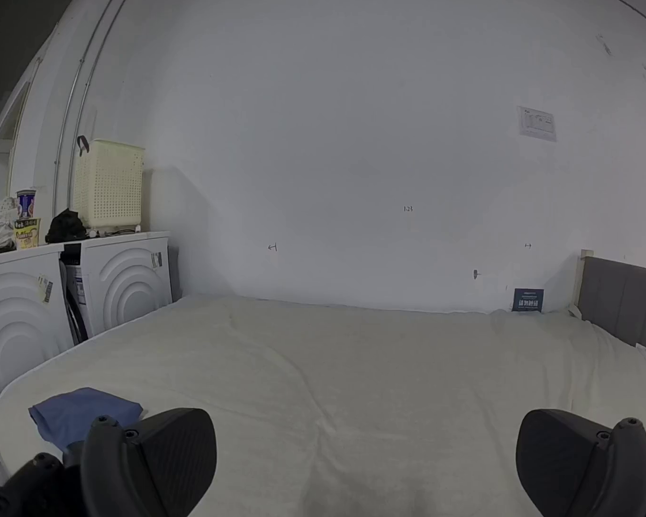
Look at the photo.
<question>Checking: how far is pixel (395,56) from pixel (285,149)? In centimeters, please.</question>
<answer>Roughly 73.7 centimeters.</answer>
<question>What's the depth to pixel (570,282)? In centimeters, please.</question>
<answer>Its depth is about 98.0 centimeters.</answer>
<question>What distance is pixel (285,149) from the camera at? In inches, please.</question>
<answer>Its depth is about 50.3 inches.</answer>
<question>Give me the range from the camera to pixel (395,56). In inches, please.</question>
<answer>About 43.1 inches.</answer>
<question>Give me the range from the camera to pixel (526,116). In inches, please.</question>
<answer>38.2 inches.</answer>
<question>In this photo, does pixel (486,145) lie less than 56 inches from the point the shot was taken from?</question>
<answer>yes</answer>
